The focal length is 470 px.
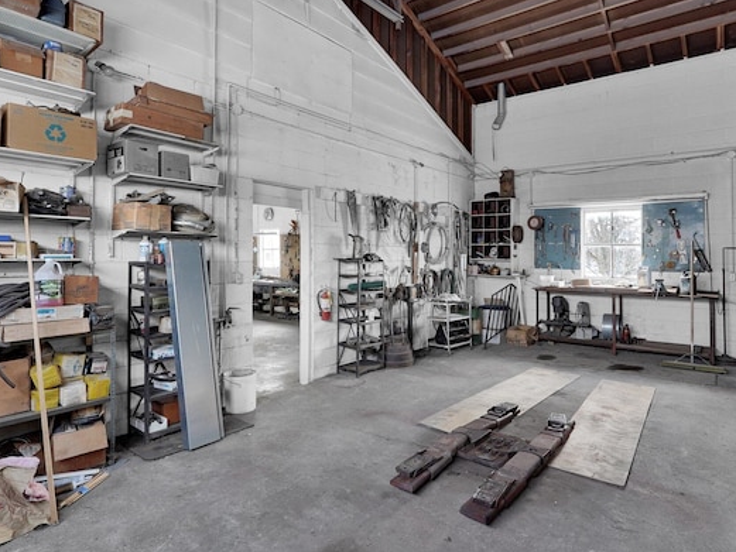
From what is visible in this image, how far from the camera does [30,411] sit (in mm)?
2894

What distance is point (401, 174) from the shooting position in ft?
23.1

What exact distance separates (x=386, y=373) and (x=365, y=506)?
3.08 meters

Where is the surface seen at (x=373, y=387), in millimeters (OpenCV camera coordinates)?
(63, 1235, 5146)

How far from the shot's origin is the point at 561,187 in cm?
794

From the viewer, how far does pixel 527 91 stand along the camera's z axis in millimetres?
8376

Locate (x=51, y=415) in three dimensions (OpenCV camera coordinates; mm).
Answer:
(-2045, 905, 3003)

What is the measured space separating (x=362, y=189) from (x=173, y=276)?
3.31 meters

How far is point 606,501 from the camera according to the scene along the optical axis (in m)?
2.75

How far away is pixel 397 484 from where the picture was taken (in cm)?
289

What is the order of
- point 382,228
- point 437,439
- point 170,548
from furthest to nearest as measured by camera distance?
1. point 382,228
2. point 437,439
3. point 170,548

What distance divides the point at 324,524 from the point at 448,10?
7066 millimetres

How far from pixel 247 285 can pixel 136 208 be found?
144 cm

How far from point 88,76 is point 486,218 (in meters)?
6.69

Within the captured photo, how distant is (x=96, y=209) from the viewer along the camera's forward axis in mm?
3621

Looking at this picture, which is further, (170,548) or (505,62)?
(505,62)

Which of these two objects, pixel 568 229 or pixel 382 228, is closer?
pixel 382 228

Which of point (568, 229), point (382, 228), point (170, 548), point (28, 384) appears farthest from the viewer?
point (568, 229)

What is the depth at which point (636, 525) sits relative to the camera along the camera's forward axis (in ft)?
8.21

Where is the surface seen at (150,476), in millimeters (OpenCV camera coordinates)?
(-1425, 1315, 3039)

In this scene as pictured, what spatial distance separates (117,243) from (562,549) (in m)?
3.67

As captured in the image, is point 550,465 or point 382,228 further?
point 382,228

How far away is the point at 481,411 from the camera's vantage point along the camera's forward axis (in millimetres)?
4303
